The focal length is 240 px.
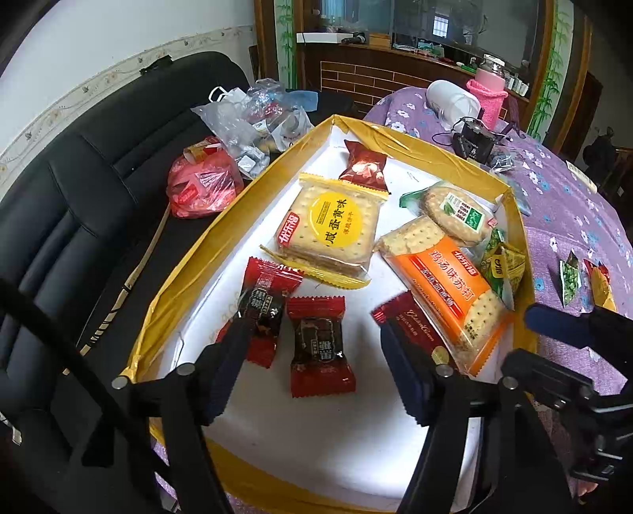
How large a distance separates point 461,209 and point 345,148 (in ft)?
0.478

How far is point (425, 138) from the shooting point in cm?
31.3

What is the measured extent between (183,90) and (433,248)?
1051mm

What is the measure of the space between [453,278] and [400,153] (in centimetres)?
16.3

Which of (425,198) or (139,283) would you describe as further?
(139,283)

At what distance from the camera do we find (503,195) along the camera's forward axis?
209mm

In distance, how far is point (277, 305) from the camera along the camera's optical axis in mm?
144

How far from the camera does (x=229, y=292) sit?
0.526 feet

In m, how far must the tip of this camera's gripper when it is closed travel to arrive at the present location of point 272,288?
0.036

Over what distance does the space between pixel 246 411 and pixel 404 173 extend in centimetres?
26.9

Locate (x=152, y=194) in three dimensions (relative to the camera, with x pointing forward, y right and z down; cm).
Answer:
(66.4, -54.2, -22.2)

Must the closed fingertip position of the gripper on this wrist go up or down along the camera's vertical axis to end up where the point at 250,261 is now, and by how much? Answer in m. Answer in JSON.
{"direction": "up", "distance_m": 0.034}

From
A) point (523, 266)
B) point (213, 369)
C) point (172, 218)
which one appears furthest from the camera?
point (172, 218)

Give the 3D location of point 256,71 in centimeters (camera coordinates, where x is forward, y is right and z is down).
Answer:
(118.7, -37.2, -122.4)

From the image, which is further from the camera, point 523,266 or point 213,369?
point 523,266

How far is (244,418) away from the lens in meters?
0.117

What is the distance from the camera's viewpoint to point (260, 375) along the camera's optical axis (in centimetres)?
13.2

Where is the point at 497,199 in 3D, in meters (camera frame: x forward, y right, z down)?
(0.218, 0.214, -0.072)

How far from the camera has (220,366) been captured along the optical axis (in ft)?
0.252

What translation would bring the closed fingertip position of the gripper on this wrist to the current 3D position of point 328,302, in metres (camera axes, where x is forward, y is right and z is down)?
(0.021, 0.009, -0.009)

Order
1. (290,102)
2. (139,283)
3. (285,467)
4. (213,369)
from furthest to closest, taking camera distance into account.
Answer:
(290,102)
(139,283)
(285,467)
(213,369)

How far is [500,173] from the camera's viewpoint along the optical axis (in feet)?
0.941

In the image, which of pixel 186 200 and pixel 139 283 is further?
pixel 186 200

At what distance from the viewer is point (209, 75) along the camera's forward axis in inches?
30.19

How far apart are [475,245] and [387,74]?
111.2cm

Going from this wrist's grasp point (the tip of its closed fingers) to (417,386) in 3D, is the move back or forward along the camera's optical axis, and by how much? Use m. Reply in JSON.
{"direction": "back", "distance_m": 0.063}
